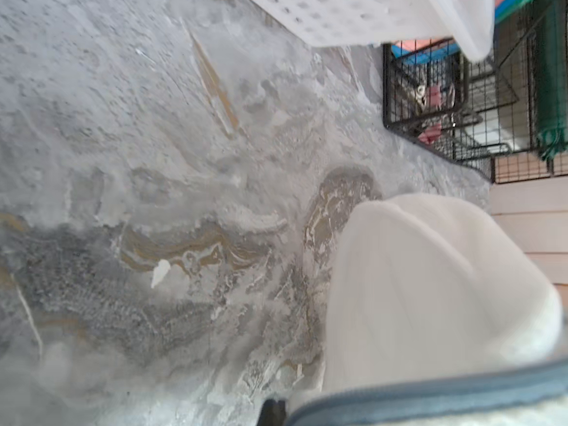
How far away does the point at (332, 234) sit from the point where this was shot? 24.3 cm
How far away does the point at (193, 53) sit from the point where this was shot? 16.6 cm
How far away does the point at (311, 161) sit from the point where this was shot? 22.9 cm
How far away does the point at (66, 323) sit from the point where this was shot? 12.3 cm
